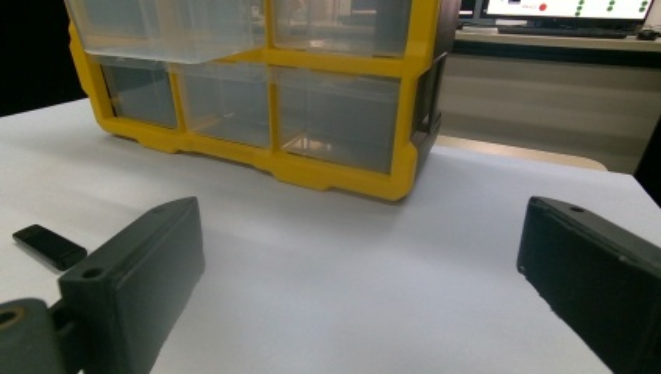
Q1. Depth estimate for pixel (554, 38), please.
A1. 109.8 centimeters.

Q2. Where along the depth axis is pixel (488, 21), counting from the camera?
A2. 133.3 centimeters.

Q3. Please compare pixel (544, 145) and pixel (169, 97) and say which is nearer to the camera.
A3. Pixel (169, 97).

Q4. How far into the scene is pixel (610, 329), counting from the camera?
A4. 6.9 centimeters.

Q5. In this image, is pixel (392, 42) over 31 centimeters away from the camera? True or false?
A5. False.

Q6. Estimate how far from the lens pixel (647, 164) is.
A6. 124.2 centimeters.

Q7. In the actual world, pixel (647, 164) is how far from pixel (169, 97)?
A7. 160.7 centimeters.

Q8. How distant is pixel (610, 329) from pixel (544, 145)?
A8. 157.5 centimeters.

